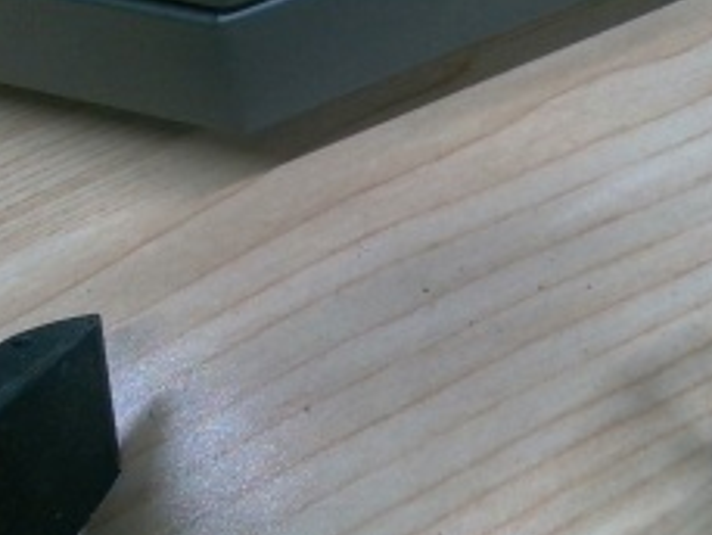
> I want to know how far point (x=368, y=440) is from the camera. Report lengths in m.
0.136
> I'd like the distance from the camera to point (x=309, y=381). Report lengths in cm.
14.2
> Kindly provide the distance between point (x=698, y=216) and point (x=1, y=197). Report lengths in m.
0.171
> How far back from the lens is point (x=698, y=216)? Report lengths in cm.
16.8
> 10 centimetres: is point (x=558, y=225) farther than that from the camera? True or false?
true
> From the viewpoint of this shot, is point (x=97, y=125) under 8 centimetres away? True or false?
false
